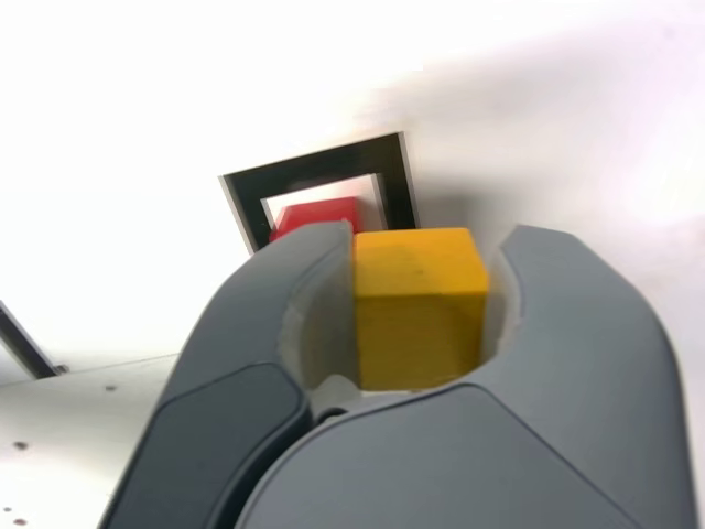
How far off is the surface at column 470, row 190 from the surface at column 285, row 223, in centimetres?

10.0

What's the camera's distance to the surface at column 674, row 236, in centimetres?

24.0

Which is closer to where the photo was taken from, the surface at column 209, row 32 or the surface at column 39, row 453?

surface at column 209, row 32

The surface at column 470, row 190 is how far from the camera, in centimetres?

22.9

